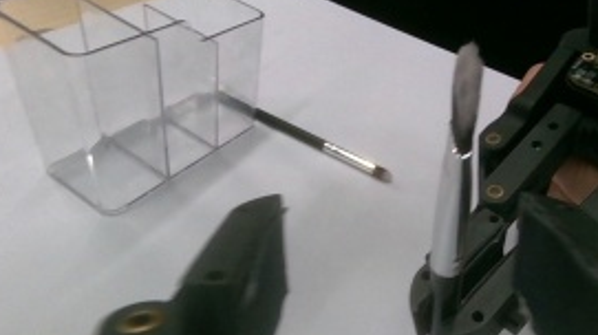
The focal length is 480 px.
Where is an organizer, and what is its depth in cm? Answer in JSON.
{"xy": [133, 49], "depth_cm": 22.0}
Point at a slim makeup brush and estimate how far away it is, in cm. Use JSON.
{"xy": [446, 250], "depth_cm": 10.3}
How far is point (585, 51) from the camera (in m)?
0.17
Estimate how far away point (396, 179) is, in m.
0.34
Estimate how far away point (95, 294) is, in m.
0.23
